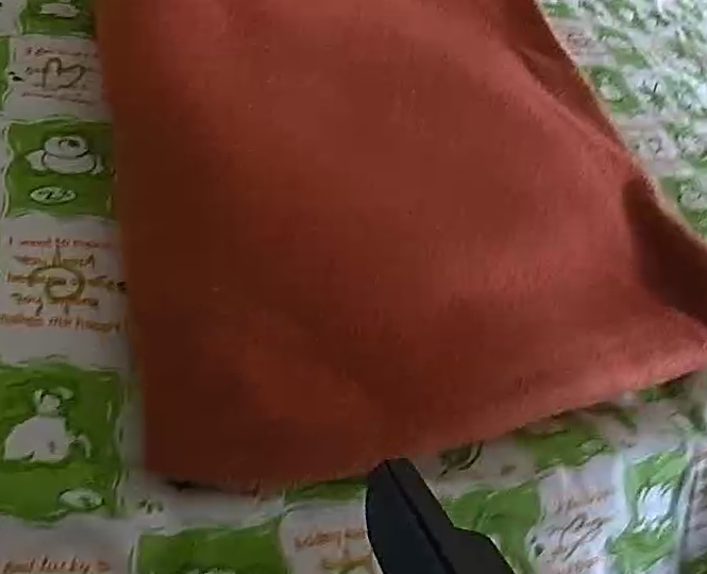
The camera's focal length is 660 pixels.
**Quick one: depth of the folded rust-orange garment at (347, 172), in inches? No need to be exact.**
8 inches.

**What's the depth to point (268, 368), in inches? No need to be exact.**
Close to 6 inches.

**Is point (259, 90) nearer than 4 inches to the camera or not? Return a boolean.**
false

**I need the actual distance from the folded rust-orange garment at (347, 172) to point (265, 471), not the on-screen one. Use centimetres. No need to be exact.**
About 9 centimetres apart.

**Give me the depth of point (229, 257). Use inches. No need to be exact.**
That's 7 inches.

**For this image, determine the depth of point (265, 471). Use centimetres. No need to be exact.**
15 centimetres or so.

